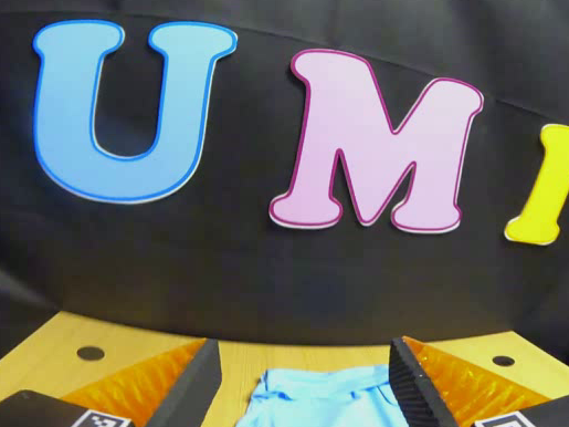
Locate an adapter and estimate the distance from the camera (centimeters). not visible
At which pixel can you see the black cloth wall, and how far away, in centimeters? column 266, row 290, 62.2 centimeters
